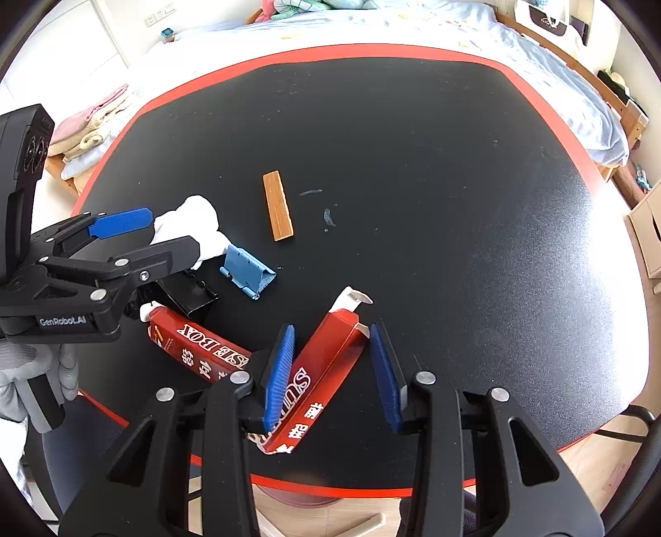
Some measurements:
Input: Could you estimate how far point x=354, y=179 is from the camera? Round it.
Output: The camera is 17 cm from point x=354, y=179.
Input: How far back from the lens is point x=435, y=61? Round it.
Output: I'd say 24 cm.
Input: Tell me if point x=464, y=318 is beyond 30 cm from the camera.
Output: No
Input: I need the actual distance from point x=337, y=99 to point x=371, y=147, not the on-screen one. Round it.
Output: Just about 9 cm.
